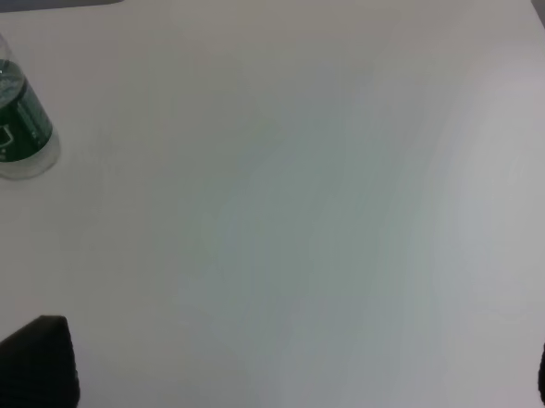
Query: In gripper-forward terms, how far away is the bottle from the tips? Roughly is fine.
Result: ~26 cm
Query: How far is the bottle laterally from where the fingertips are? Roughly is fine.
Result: 17 cm to the left
